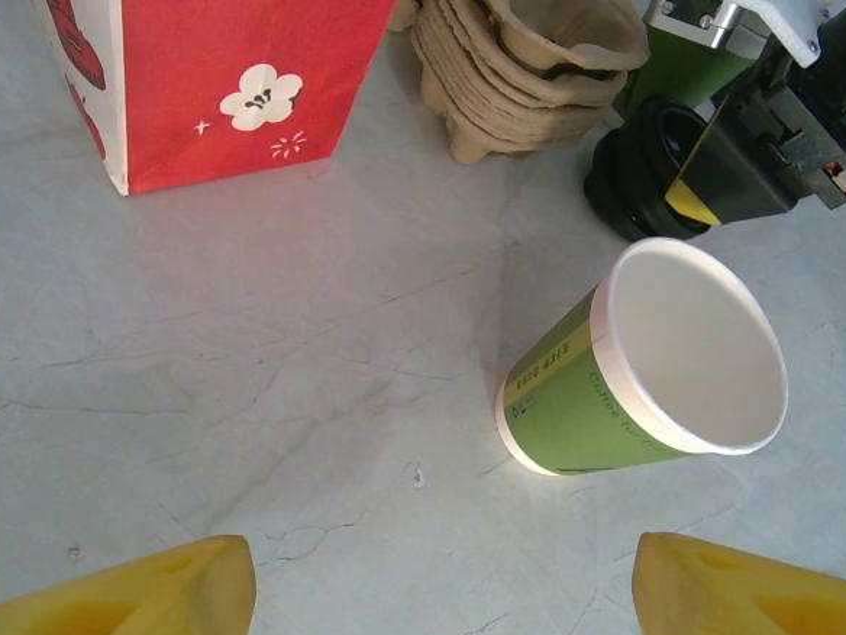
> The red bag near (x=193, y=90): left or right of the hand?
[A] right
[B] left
B
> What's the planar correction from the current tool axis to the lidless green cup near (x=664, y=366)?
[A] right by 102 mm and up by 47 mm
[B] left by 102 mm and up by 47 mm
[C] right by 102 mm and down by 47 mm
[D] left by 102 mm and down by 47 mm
C
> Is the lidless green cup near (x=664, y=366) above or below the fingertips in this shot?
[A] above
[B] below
A
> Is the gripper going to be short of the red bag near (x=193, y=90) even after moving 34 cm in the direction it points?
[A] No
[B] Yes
A
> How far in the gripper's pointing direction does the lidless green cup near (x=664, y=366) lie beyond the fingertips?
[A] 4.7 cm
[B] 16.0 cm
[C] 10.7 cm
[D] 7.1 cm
B
